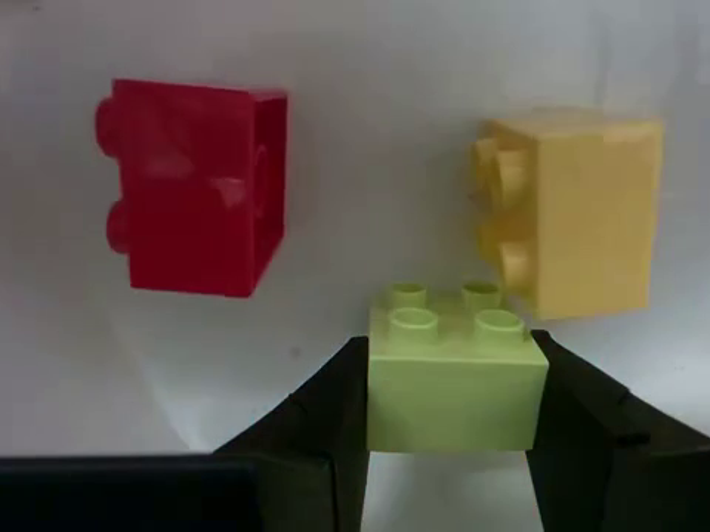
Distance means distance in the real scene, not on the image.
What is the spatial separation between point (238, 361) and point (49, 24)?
79mm

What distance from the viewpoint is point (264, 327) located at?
0.118 metres

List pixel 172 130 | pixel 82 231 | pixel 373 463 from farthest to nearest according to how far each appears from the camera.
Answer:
pixel 373 463
pixel 82 231
pixel 172 130

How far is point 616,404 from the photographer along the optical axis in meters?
0.068

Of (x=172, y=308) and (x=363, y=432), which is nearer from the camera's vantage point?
(x=363, y=432)

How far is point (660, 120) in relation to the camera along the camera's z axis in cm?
9.9

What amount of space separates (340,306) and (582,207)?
0.204ft

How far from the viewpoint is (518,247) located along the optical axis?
8.1 centimetres

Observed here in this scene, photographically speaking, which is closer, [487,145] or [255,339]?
[487,145]

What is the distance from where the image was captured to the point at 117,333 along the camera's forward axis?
0.397 feet

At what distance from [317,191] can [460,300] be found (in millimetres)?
40

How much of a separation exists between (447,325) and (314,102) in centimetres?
5.3

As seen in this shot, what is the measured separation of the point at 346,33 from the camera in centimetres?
9.5

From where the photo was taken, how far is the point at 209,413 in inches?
4.93

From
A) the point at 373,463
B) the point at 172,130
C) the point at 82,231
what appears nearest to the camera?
the point at 172,130

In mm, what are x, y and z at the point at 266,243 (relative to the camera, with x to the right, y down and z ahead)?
(-16, -4, 89)

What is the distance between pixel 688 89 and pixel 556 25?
3.3 cm

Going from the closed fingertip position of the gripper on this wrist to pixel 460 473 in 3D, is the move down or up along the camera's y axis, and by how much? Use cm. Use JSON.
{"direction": "down", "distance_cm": 4.2}

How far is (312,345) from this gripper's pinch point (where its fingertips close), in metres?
0.032

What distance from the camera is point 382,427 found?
0.277ft

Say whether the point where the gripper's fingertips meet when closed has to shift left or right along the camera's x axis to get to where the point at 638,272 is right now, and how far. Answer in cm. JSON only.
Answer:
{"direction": "right", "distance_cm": 2.7}

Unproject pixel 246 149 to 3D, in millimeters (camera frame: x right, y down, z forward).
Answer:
(-17, -18, 77)

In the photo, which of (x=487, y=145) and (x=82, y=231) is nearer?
(x=487, y=145)

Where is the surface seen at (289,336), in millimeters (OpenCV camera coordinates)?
(-16, 17, 119)

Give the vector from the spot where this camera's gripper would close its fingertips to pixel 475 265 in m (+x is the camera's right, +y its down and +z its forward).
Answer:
(0.010, -0.020, 0.004)

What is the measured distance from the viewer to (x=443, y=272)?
0.373ft
